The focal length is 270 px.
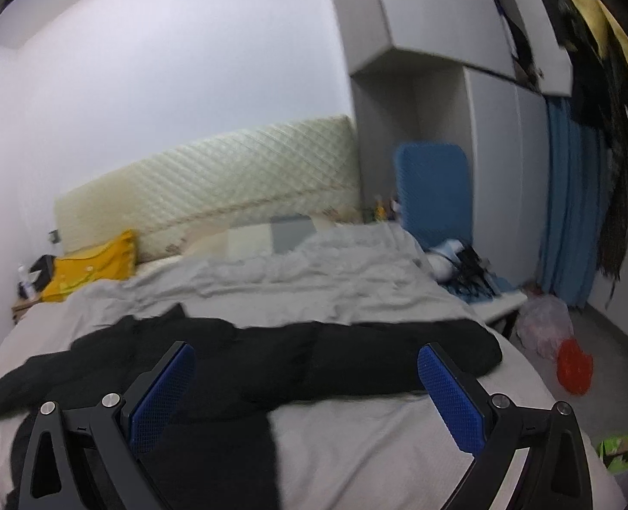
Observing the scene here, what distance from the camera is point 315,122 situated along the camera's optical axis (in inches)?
45.55

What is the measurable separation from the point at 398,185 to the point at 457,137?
45.5 centimetres

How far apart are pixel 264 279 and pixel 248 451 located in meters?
0.53

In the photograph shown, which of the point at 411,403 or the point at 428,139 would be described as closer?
the point at 411,403

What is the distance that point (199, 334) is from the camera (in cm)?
51.2

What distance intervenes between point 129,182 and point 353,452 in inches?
55.43

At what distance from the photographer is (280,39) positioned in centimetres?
103.6

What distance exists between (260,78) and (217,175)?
21.66 inches

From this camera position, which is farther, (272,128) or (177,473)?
(272,128)

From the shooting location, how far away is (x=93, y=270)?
0.95 meters

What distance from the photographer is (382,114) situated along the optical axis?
4.000ft

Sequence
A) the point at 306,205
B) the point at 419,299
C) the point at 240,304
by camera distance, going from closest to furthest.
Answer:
the point at 419,299
the point at 240,304
the point at 306,205

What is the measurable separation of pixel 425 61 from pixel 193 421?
1.36 m

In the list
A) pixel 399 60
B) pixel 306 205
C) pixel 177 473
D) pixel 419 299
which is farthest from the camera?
pixel 306 205

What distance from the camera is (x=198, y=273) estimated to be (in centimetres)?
77.2

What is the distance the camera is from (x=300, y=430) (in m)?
0.33

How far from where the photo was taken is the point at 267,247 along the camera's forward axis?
37.39 inches

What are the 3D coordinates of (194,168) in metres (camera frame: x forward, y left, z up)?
(1.131, 0.562, 0.419)

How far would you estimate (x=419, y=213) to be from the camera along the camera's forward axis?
37.28 inches

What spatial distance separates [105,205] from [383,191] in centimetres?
148.5

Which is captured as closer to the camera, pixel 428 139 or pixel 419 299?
pixel 419 299

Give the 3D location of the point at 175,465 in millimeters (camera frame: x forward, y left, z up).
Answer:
(236, 185, -282)

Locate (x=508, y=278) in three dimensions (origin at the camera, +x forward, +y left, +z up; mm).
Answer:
(1220, -1118, -118)
